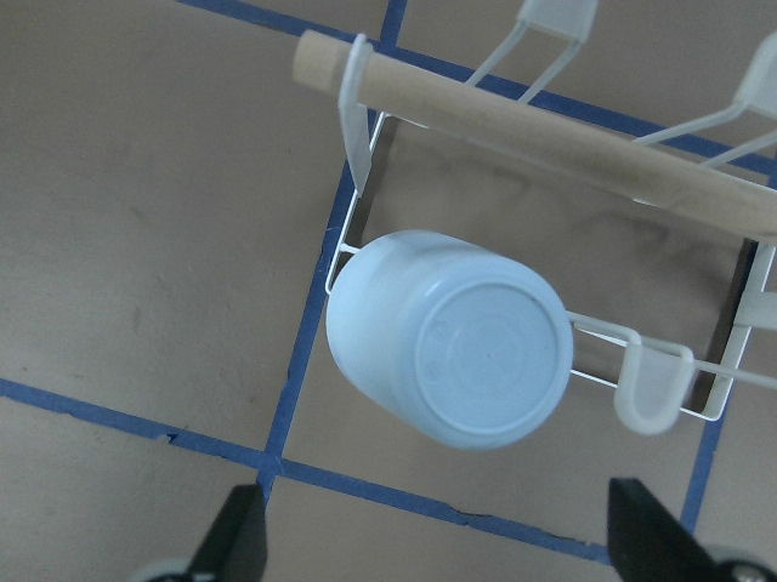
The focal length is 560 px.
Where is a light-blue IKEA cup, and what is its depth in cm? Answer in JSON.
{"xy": [446, 330], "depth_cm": 16.0}
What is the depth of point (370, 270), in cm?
20.3
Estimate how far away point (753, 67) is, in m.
0.162
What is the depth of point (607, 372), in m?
0.320
